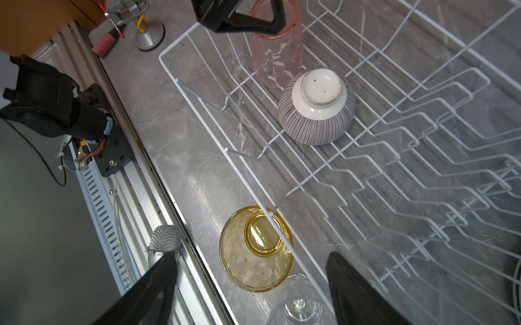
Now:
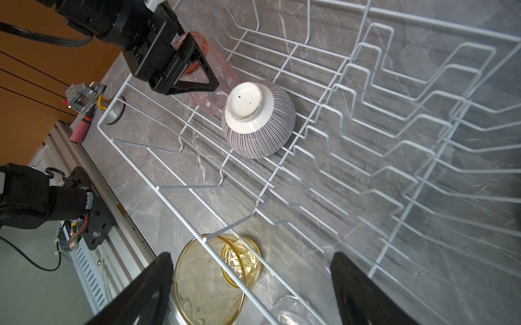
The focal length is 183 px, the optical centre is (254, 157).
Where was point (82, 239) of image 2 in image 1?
[93, 162]
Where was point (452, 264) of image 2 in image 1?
[444, 287]
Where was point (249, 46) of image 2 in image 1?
[322, 29]
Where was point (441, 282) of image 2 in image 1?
[431, 298]
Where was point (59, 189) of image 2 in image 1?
[82, 105]
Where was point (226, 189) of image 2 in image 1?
[263, 165]
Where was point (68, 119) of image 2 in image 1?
[85, 23]
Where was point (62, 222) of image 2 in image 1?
[69, 137]
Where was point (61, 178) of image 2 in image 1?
[76, 91]
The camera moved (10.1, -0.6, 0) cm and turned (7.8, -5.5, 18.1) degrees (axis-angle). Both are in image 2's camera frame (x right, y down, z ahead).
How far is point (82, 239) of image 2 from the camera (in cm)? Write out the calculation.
In image 1: (93, 162)
Lens distortion: small
Without the rotation = (93, 162) rotated by (-7.8, 5.5, -18.1) degrees = (130, 231)
Shift in x = 130 - 82 = 48 px
Pixels from centre = 130 - 254 = -124 px
Depth = (focal length · move right - pixels from centre · move ahead) / shift = (183 · 10.1 - (-124) · 0) / 48 = (1848.3 - 0) / 48 = 1848.3 / 48 = 38.5 cm
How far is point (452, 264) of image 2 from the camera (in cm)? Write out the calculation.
In image 1: (444, 287)
Lens distortion: small, but non-square pixels can throw off triangulation
Depth by eye ≈ 19.3 cm
